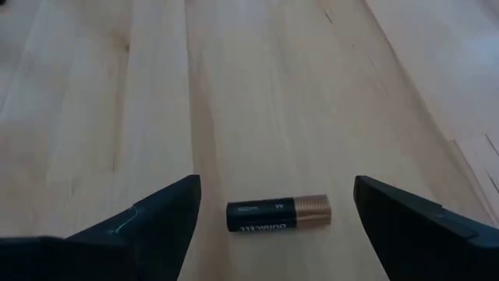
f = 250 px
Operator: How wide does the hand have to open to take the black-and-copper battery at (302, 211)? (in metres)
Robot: 0.014 metres
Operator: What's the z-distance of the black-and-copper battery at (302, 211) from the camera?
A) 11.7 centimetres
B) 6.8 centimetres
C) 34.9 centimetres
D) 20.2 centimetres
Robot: A
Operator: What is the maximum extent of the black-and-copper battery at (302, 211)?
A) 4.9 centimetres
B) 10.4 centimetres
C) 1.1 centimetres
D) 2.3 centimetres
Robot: A
